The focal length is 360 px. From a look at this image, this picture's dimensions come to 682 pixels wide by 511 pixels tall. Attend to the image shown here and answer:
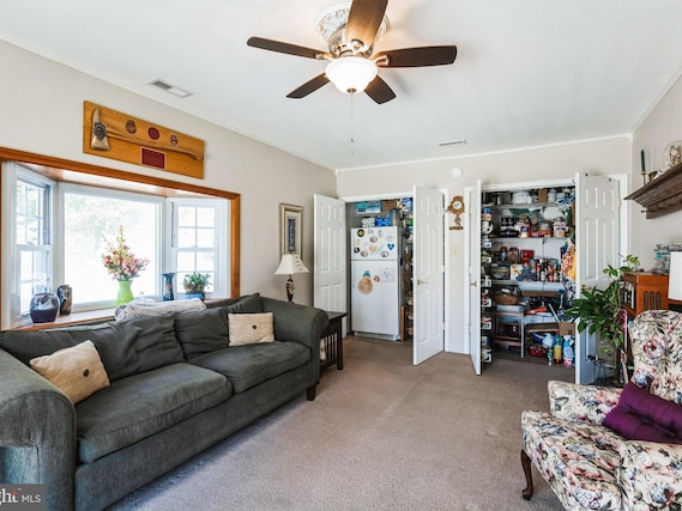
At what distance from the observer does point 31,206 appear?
2525mm

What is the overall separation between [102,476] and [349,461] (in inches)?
50.1

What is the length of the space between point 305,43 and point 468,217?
2.94 m

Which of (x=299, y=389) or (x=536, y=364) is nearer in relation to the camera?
(x=299, y=389)

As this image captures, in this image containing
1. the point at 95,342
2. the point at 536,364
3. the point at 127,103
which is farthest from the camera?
the point at 536,364

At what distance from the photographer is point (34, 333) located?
2.08m

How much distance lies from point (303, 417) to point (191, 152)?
2404 mm

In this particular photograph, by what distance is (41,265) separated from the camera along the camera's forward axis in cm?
260

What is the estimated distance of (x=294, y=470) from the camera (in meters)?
2.10

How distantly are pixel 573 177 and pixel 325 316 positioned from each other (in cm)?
304

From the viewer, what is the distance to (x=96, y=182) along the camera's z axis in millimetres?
2842

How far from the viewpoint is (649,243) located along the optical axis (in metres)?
3.09

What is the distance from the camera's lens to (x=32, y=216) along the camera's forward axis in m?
2.53

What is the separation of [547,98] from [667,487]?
2.65 metres

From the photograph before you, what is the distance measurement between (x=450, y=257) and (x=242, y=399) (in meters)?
3.06

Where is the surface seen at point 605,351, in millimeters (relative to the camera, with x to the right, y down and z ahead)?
(2202, 797, 2976)

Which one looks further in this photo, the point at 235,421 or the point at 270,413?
the point at 270,413

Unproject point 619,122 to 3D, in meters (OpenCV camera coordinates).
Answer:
(2.58, -1.23, 3.32)

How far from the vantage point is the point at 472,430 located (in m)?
2.55

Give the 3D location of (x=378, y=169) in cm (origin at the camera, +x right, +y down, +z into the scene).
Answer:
(52, -120, 502)

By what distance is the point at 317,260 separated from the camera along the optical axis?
4.64 m

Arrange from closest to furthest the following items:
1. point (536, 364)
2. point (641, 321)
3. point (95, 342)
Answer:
point (641, 321) → point (95, 342) → point (536, 364)

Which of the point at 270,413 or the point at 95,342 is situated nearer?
the point at 95,342
